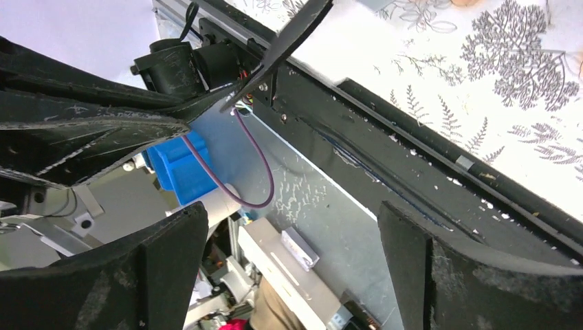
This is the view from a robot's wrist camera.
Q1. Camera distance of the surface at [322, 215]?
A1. 499 mm.

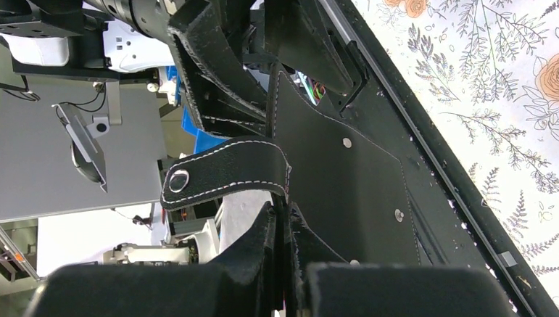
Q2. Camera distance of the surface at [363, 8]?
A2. 432 mm.

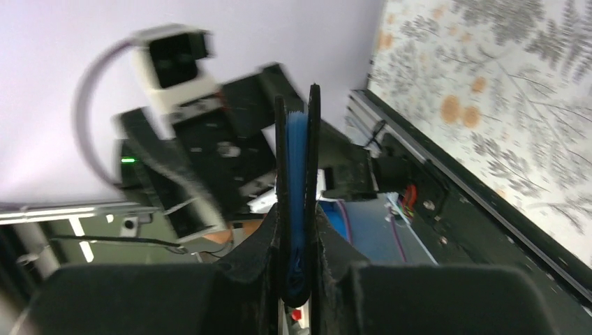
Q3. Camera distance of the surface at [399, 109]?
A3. 543 mm.

